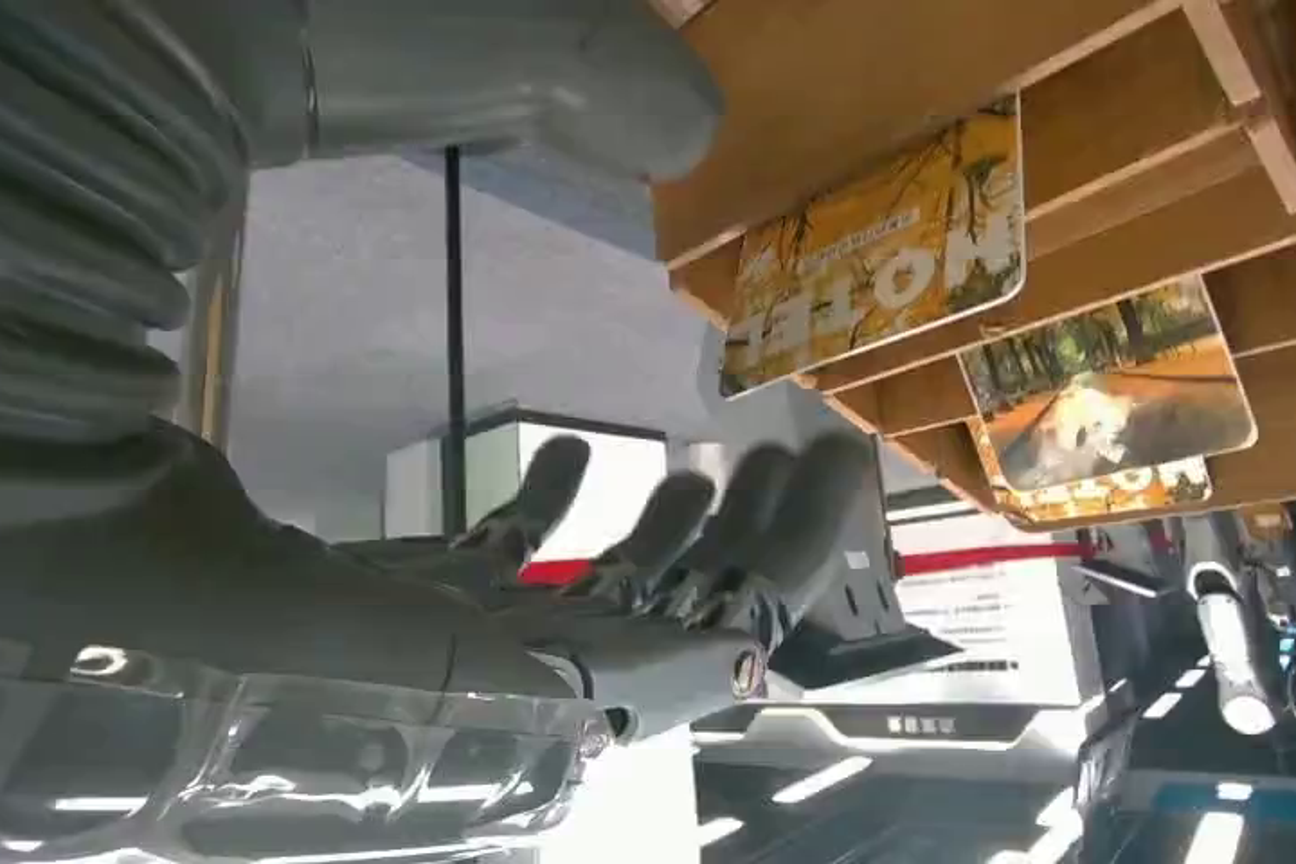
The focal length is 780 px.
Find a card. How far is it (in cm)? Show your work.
Position in the image: (1109, 391)
Endpoints: (989, 436), (1230, 357)
Apparent span = √((1230 - 989)² + (436 - 357)²) = 254 px
True span ≈ 5.2 cm
Distance = focal length × true span / apparent span = 780 × 5.2 / 254 = 16.0 cm
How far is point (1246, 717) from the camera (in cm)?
167.6
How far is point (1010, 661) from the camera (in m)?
7.072
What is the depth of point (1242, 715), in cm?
167.6
